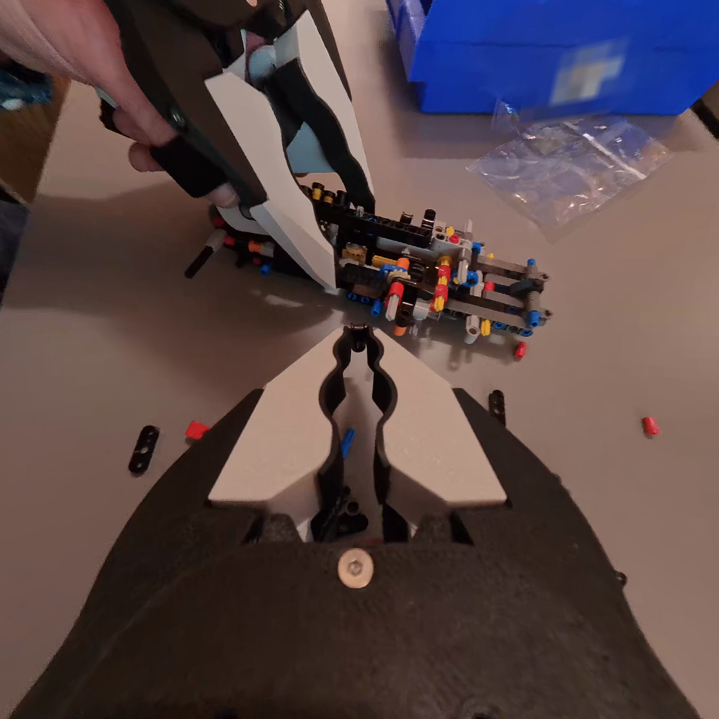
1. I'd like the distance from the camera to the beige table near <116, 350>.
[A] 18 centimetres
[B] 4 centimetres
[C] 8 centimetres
[A]
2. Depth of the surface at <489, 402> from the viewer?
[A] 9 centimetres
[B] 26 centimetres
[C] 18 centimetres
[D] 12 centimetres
[C]
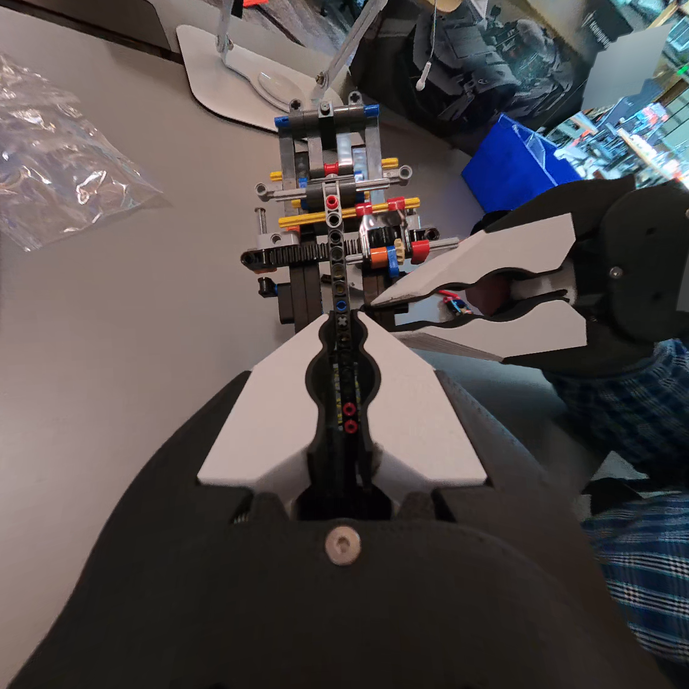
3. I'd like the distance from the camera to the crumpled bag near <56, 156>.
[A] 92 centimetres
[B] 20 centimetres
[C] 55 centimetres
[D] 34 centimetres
[B]
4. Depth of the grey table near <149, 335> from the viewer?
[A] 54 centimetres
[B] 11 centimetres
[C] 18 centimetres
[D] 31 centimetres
[C]
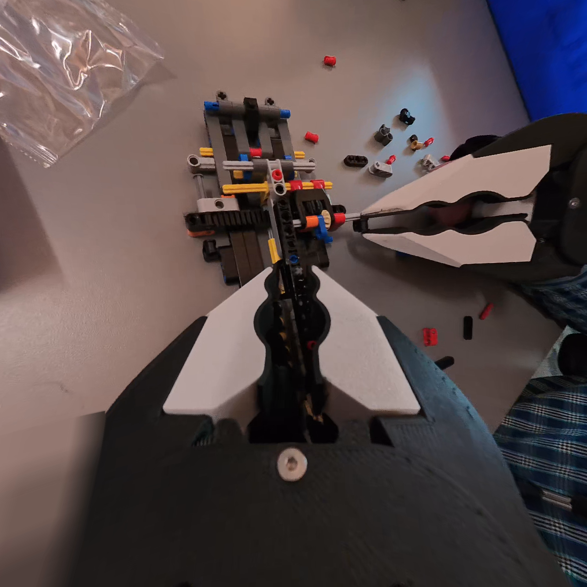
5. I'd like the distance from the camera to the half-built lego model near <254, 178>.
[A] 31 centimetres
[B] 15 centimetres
[B]
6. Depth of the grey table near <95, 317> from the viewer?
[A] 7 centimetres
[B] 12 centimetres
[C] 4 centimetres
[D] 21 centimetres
[B]
